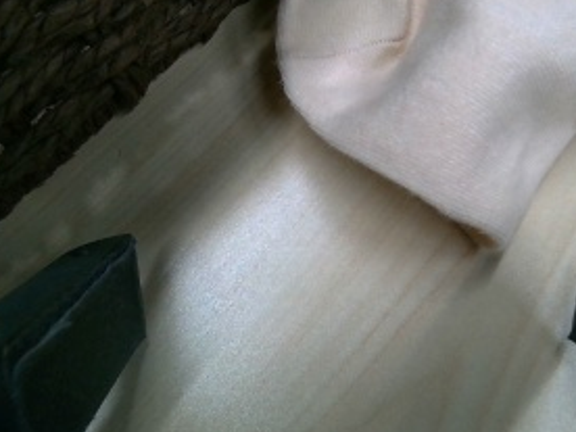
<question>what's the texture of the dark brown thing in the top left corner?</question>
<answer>It has a coarse woven, braided texture like wicker.</answer>
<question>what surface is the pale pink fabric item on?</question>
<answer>light wood-look surface</answer>
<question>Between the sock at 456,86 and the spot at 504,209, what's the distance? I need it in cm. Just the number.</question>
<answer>2.8</answer>
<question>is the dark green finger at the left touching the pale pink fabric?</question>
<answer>no, it's clear of it</answer>
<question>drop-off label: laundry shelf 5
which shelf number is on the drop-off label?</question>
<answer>shelf 5</answer>
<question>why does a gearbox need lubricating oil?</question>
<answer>Oil cuts friction and wear between the gear teeth and helps carry heat away.</answer>
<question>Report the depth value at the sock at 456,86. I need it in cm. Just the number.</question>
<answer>8.2</answer>
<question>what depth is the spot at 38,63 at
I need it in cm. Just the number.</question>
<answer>9.0</answer>
